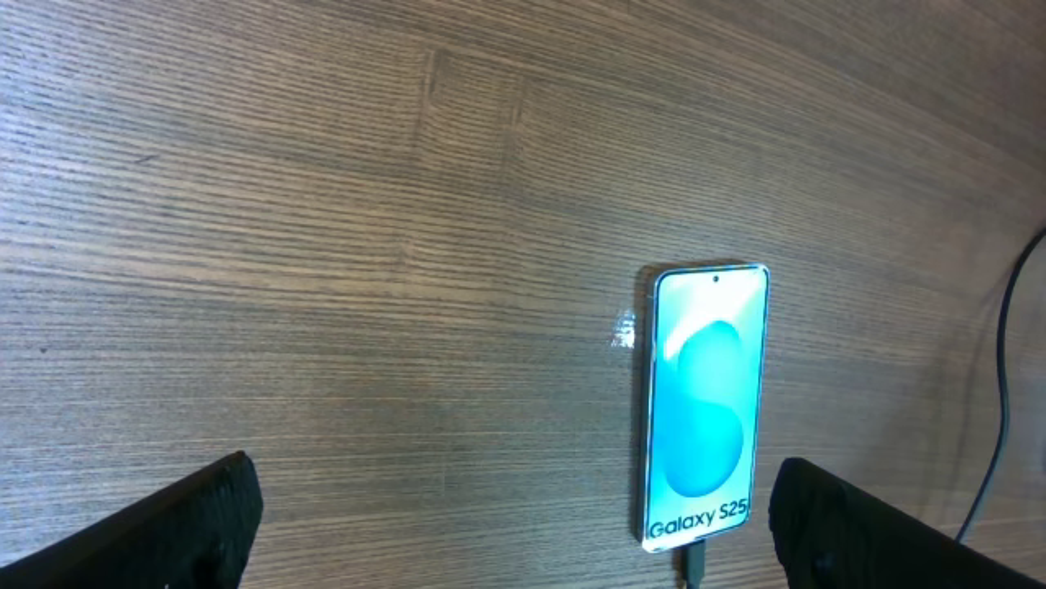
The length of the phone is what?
~5.7 inches
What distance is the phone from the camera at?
~10.2 inches
